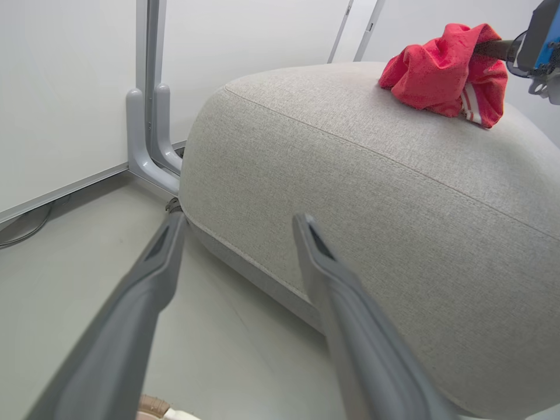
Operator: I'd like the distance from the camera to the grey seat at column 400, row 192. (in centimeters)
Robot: approximately 30 cm
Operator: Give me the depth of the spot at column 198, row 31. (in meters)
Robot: approximately 0.60 m
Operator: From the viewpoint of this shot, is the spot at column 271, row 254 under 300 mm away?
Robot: no
